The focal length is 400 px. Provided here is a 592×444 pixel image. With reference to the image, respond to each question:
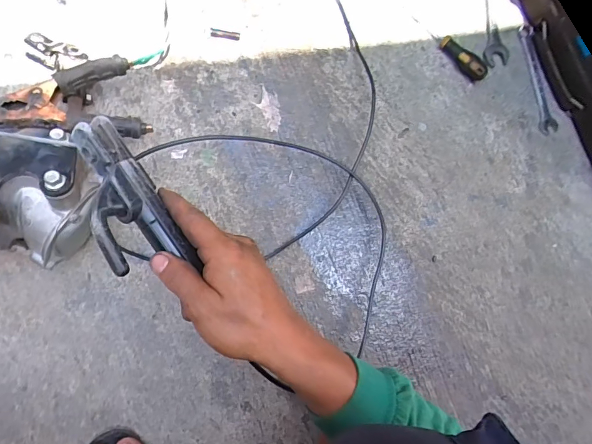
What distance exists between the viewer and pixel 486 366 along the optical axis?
54.2 cm

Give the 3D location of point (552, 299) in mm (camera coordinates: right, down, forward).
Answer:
(371, 113, 570)

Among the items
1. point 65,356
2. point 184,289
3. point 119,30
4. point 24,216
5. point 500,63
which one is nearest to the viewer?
point 184,289

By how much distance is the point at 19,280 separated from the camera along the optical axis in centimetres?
49.0

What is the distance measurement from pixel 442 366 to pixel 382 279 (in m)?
0.142

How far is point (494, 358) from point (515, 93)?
1.284 feet

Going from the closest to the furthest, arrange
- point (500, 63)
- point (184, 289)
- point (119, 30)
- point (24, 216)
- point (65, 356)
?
point (184, 289) → point (24, 216) → point (65, 356) → point (119, 30) → point (500, 63)

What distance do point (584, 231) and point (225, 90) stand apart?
0.572m

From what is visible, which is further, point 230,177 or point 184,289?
point 230,177

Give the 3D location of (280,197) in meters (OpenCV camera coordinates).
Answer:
(-0.020, -0.032, 0.531)

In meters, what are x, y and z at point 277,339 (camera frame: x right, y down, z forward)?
(-0.013, 0.086, 0.289)

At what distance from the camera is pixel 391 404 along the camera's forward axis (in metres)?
0.304

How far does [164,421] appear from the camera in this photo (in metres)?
0.487

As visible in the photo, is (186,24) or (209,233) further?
(186,24)

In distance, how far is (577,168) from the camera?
0.603 metres

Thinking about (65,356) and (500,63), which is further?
(500,63)

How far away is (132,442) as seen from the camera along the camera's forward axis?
0.461 meters

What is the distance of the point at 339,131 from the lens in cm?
55.2

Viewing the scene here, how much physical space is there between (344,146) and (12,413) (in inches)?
20.93

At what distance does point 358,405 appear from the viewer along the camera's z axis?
0.291m

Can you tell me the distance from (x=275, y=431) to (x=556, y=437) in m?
0.392

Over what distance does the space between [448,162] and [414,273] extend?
167mm

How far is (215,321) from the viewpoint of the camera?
0.278 metres
